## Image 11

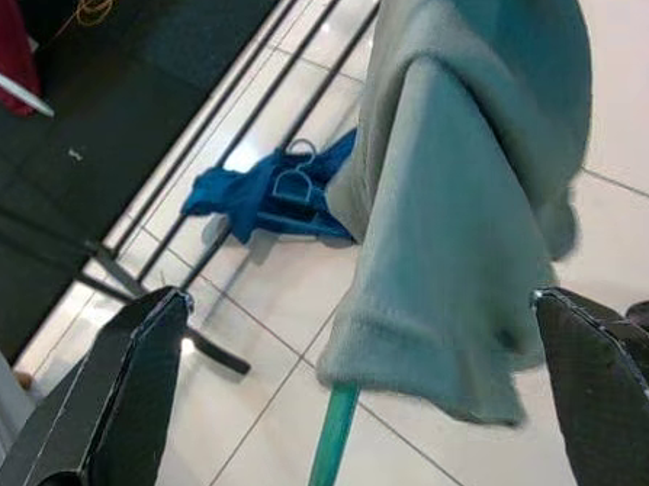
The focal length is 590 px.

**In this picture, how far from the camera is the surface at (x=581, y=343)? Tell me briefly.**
Looks like 3.8 inches.

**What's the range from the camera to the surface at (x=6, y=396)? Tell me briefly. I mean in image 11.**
Close to 40.5 inches.

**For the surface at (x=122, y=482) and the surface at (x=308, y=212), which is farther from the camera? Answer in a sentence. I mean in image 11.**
It would be the surface at (x=308, y=212).

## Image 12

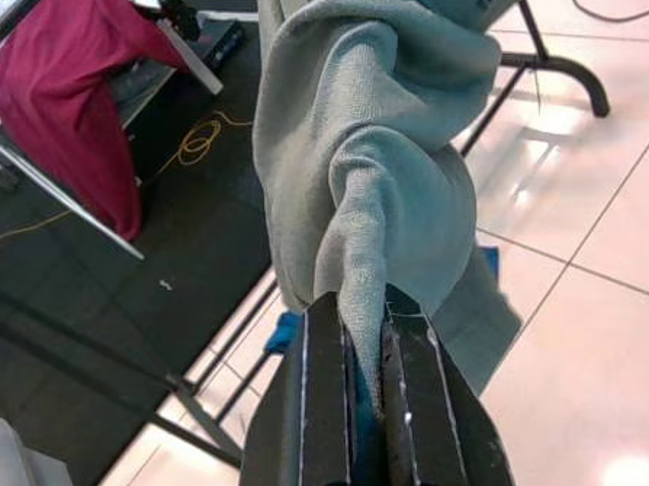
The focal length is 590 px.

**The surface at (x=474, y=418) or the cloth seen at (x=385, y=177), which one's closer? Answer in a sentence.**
Pretty sure it's the surface at (x=474, y=418).

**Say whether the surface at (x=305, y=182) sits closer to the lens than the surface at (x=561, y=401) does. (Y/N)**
Y.

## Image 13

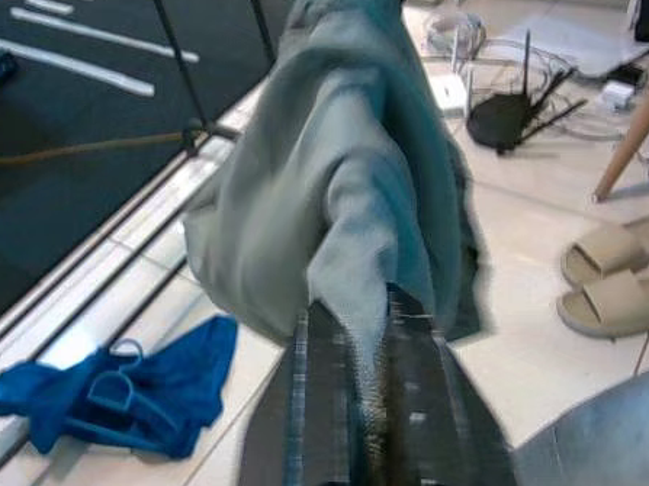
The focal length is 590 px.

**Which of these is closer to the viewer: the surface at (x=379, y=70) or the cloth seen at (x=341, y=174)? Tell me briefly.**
The cloth seen at (x=341, y=174).

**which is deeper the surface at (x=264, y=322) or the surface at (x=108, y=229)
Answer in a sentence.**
I think the surface at (x=108, y=229).

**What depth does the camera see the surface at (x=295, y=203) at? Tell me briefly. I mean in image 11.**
Depth: 43.7 inches.

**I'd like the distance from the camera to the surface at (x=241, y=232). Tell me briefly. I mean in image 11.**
Around 44.3 inches.

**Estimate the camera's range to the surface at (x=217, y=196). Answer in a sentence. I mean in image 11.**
The camera is 43.8 inches from the surface at (x=217, y=196).

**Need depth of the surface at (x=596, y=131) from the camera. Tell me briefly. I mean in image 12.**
47.5 inches or so.

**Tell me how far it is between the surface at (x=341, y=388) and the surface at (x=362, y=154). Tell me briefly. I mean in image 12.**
~2.1 inches

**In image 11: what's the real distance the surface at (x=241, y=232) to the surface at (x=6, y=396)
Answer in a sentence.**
The distance is about 20.0 inches.

